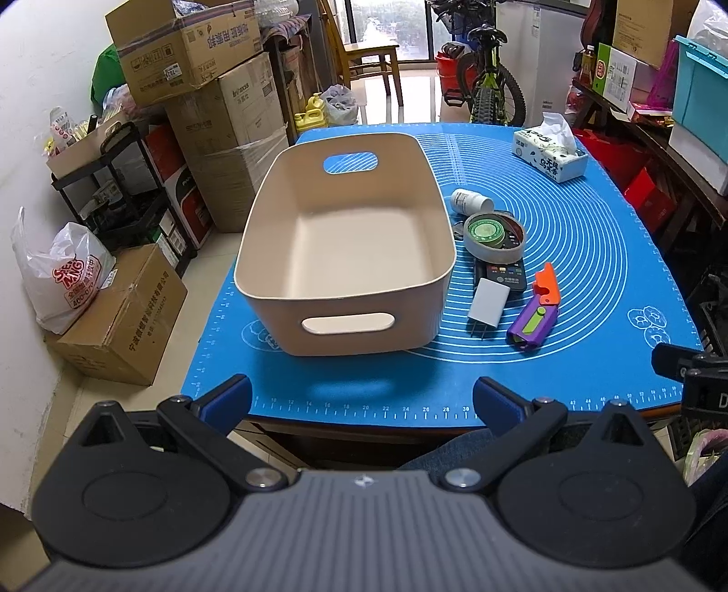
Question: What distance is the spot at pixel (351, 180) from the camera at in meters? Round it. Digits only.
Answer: 0.50

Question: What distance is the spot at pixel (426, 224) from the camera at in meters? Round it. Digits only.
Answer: 0.44

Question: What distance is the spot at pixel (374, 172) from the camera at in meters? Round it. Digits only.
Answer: 0.49

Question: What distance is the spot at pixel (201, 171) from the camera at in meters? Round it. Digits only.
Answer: 1.06

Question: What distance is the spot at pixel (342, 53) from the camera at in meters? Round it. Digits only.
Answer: 1.68

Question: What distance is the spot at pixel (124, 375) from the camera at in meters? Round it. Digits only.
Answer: 0.83

